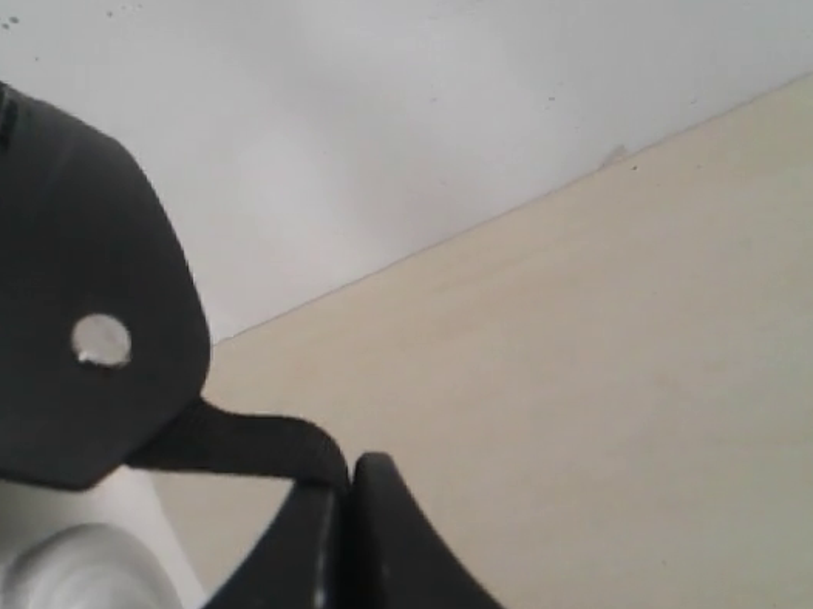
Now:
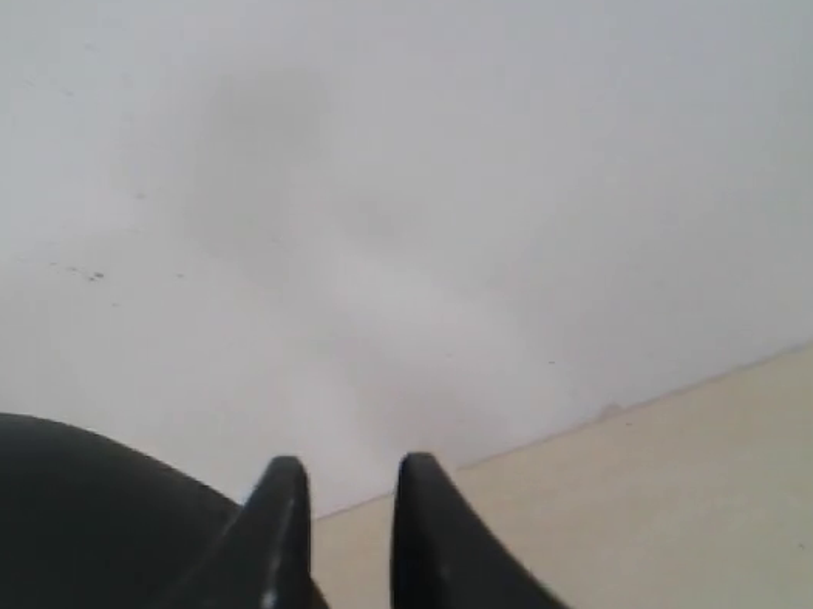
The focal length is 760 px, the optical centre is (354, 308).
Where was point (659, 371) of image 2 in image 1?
[675, 98]
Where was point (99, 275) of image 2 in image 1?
[7, 23]
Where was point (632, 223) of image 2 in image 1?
out of view
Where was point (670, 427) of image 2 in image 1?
[686, 162]
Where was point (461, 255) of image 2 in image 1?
out of view
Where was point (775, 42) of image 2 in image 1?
out of view
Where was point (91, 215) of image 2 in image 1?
out of view
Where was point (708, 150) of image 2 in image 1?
out of view
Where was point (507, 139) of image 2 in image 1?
out of view
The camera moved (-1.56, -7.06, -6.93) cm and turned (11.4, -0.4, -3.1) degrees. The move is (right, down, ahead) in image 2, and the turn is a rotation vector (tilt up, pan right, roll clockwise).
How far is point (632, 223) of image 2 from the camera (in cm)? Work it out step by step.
Same point in image 1: out of view, so can't triangulate
Depth ~ 49.9 cm
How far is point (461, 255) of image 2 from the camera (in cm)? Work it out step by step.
Same point in image 1: out of view, so can't triangulate
Depth ~ 53.7 cm
